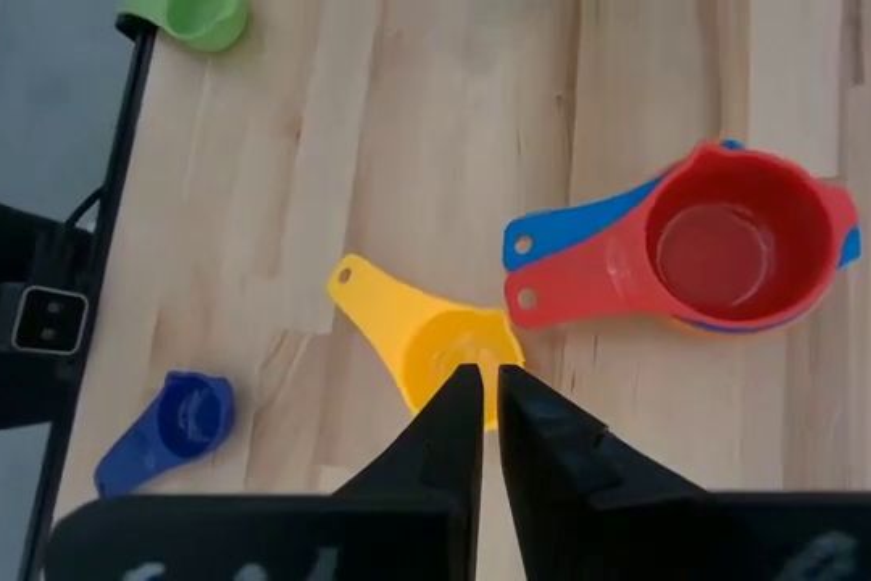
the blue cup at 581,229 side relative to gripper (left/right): right
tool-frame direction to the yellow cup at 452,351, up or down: down
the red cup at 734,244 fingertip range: 20.7 cm
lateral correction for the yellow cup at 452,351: left: 0.7 cm
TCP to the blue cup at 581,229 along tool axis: 13.8 cm
